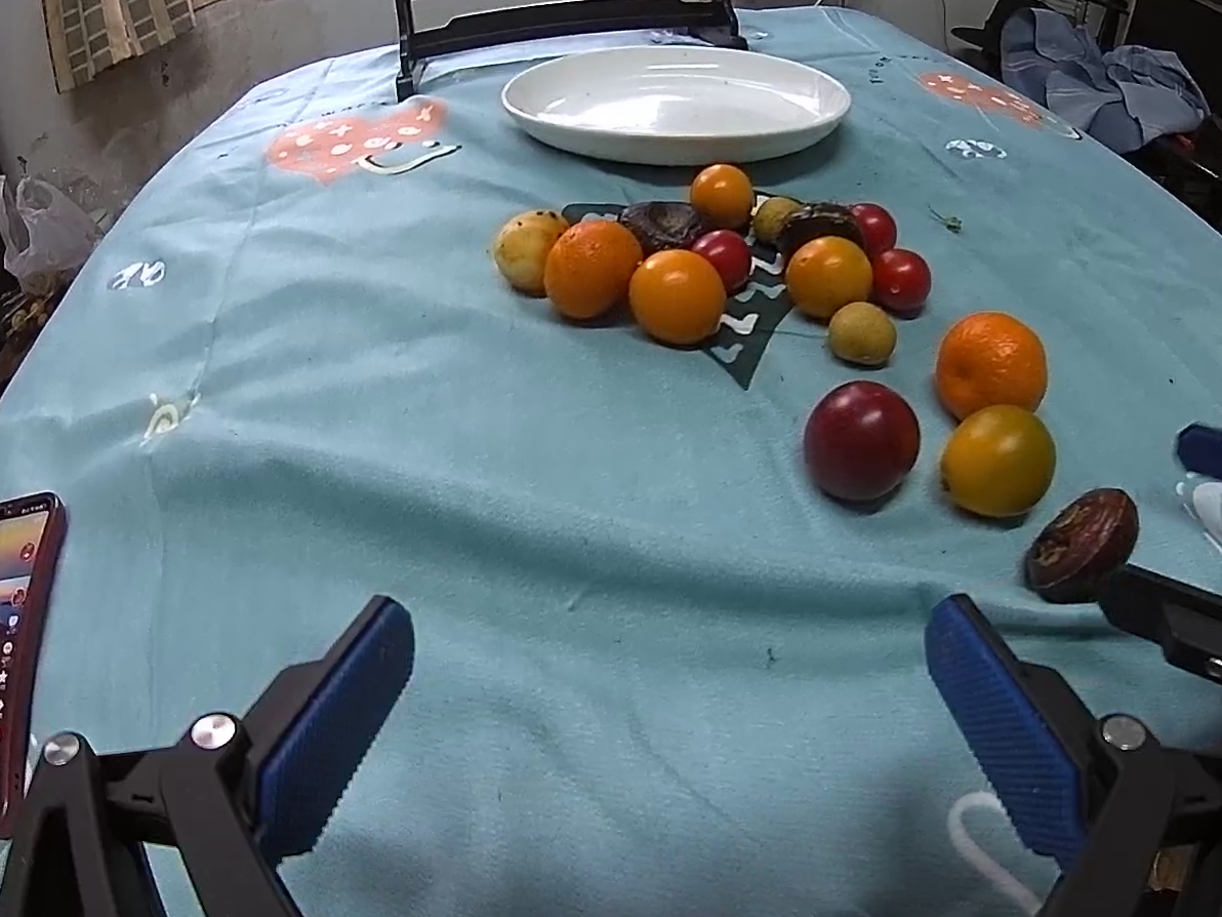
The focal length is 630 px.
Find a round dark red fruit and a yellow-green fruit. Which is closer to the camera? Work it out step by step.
Round dark red fruit: at (1092, 534), depth ≈ 15.2 cm
Yellow-green fruit: at (523, 242), depth ≈ 26.7 cm
Comparison: 15.2 < 26.7
Answer: round dark red fruit
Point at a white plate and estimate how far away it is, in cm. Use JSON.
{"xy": [625, 104], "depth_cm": 45.2}
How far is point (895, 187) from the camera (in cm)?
36.8
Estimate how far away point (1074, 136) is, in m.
0.47
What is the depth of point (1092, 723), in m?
0.07
